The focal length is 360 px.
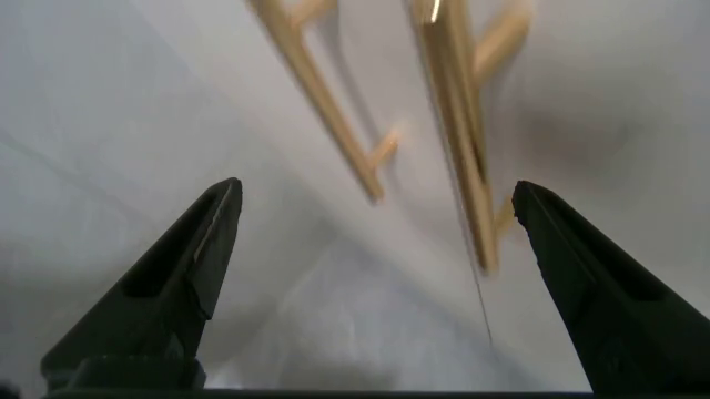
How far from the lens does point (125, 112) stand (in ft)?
1.50

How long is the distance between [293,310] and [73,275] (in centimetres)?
44.9

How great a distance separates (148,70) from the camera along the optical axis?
1.461 feet

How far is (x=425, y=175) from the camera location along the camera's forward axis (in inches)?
9.30

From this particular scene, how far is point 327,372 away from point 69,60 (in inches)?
26.73

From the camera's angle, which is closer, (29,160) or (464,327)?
(29,160)

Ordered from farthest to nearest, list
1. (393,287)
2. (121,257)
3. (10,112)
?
(393,287) > (121,257) > (10,112)

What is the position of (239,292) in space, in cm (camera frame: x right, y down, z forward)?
(-24.3, 19.6, 75.6)

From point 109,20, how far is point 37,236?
30.2 cm

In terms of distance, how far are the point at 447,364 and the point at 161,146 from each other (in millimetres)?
601

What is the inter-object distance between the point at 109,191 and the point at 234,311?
0.39 meters

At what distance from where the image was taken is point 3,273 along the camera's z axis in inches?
18.80

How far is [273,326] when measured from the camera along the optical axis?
86.1cm

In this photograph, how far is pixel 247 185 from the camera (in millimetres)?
623

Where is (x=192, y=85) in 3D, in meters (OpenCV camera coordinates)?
(-0.218, -0.152, 0.481)

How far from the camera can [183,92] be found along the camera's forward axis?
1.574 ft

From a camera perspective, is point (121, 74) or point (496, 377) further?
point (496, 377)

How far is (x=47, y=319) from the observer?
1.773 feet

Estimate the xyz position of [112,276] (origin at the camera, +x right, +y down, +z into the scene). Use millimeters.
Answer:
(-387, 124, 572)

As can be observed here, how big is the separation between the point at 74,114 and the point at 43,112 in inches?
1.12

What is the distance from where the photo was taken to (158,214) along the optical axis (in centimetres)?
56.3

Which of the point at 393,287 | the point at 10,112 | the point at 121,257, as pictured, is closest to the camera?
the point at 10,112
